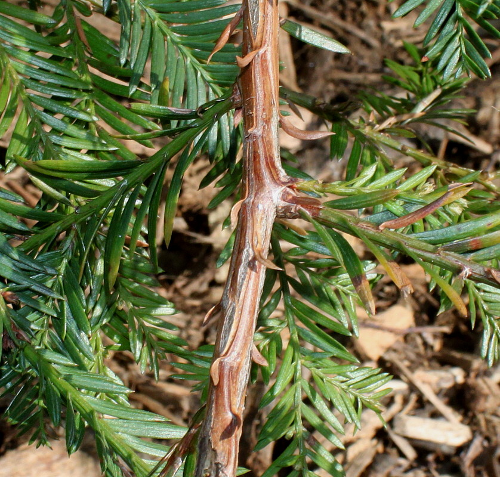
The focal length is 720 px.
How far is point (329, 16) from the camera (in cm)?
36.4
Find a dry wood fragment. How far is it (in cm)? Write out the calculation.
Location: (432, 431)
Edges: (392, 424), (471, 438)
Size in pixels = √((471 - 392)² + (438 - 424)²) = 80 px
Actual size ≈ 3.3 cm
Depth = focal length × actual size / size in pixels = 720 × 3.3 / 80 = 29.7 cm
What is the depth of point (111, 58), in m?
0.19
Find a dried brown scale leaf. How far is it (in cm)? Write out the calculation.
Location: (428, 208)
Edges: (379, 229), (470, 183)
Size in pixels = √((470 - 379)² + (229 - 183)²) = 102 px
Actual size ≈ 2.1 cm
Depth = focal length × actual size / size in pixels = 720 × 2.1 / 102 = 14.8 cm
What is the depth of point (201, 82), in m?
0.19
